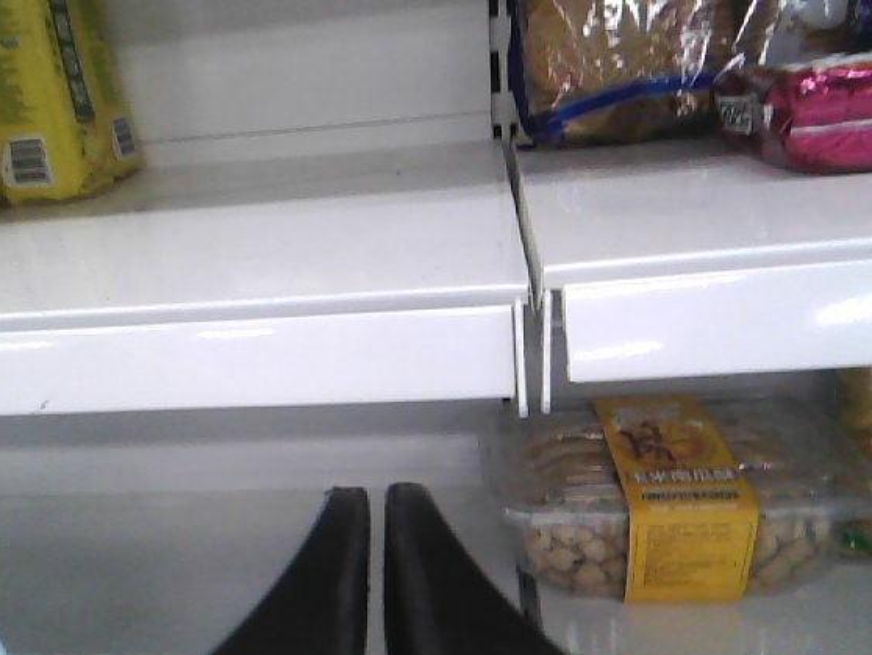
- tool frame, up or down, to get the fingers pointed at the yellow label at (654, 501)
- Move down.
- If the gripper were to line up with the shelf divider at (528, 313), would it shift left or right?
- Right!
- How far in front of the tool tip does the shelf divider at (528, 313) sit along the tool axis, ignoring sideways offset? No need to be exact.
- 127 mm from the fingertips.
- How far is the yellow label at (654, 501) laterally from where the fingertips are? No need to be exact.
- Close to 175 mm right.
